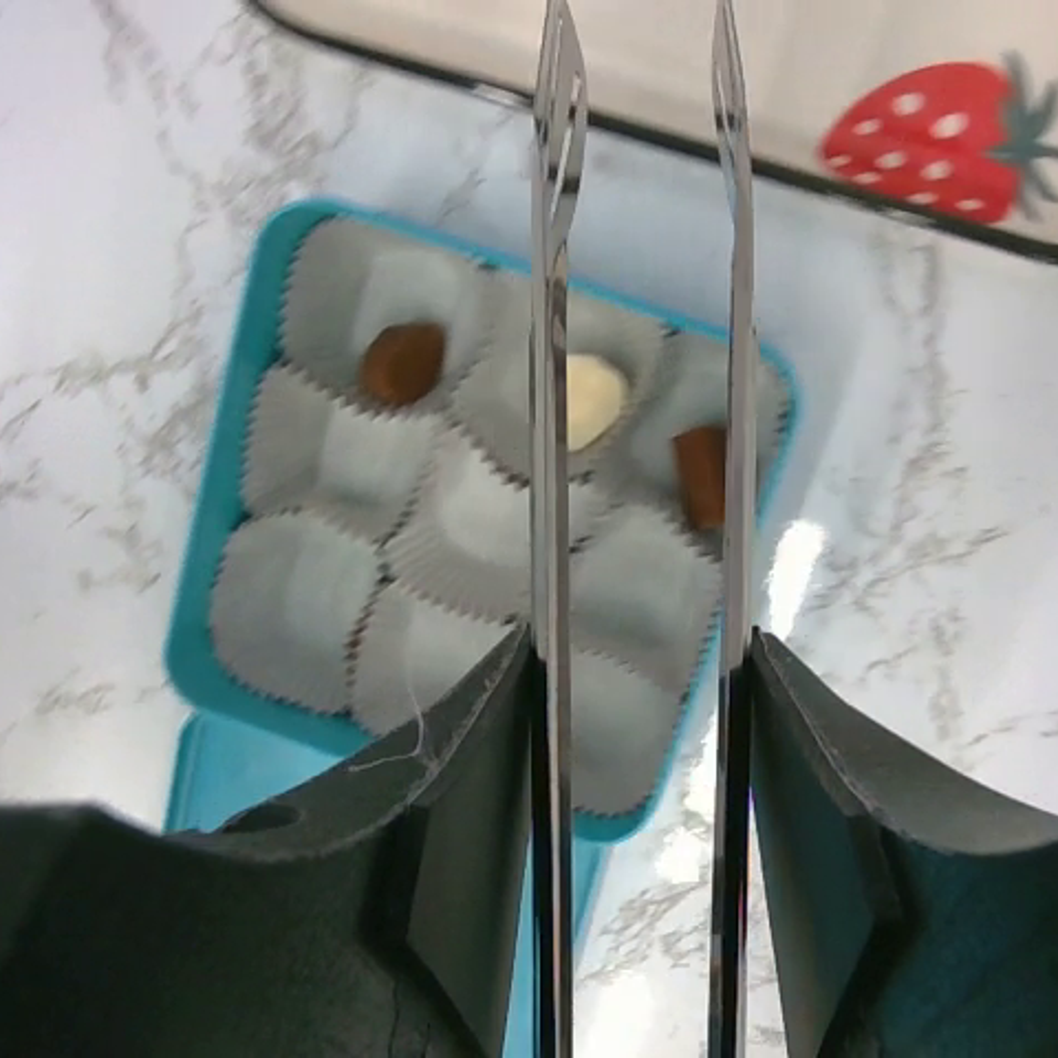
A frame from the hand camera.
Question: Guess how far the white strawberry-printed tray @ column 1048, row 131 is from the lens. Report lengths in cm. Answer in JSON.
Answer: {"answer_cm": 30}

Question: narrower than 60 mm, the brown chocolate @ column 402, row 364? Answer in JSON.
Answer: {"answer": true}

